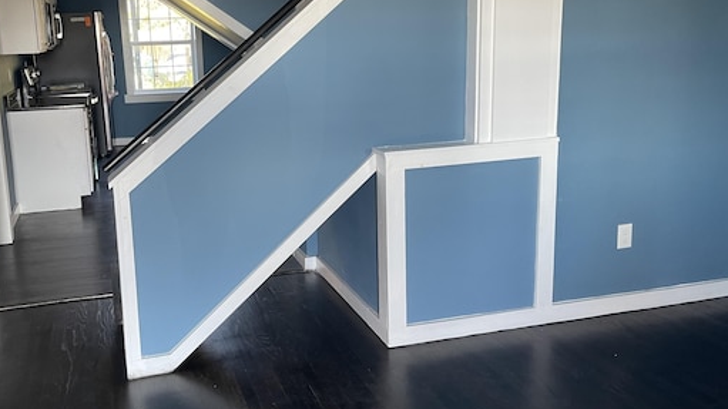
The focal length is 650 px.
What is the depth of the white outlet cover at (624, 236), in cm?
317.0
